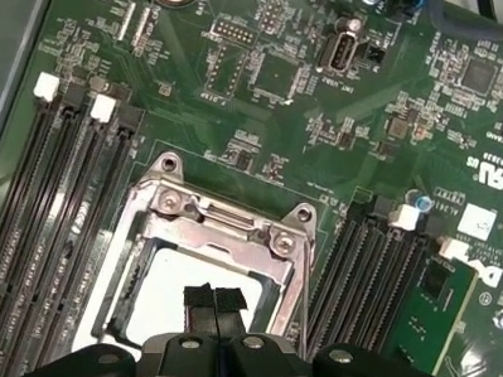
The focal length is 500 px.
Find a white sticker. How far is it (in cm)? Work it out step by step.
Location: (478, 221)
Endpoints: (462, 217), (492, 228)
Apparent size = √((492 − 462)² + (228 − 217)²) = 32 px
Physical size ≈ 1.3 cm
Depth = focal length × physical size ÷ apparent size = 500 × 1.3 ÷ 32 = 20.3 cm
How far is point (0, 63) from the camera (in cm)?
17.0
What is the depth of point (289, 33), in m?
0.191
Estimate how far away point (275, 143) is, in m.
0.194
